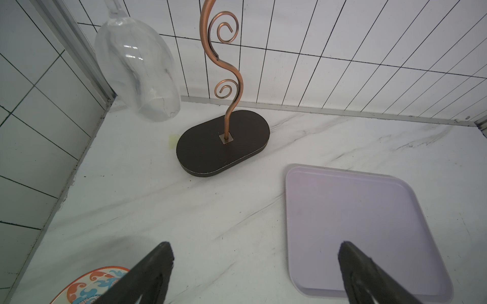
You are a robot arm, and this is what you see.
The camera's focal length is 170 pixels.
### How far to go forward till I'm level with the lilac tray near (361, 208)? Round it. Answer in a sentence.
The fingertips would draw level with the lilac tray after a forward move of 21 centimetres.

### Is it a move to the right to line the TCP up with the lilac tray? Reply YES or NO.
YES

